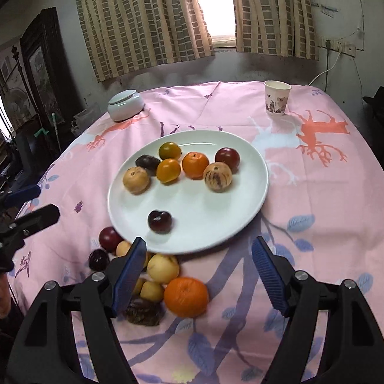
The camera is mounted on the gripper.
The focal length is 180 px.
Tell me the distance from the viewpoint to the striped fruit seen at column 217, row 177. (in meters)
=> 0.253 m.
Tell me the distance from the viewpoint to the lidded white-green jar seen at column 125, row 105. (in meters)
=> 0.536 m.
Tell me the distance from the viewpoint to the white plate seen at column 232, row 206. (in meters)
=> 0.255 m.
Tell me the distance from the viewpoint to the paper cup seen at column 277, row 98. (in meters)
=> 0.376 m.
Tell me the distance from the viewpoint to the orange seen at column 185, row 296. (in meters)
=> 0.158 m.
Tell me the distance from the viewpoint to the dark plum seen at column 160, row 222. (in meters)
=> 0.231 m.
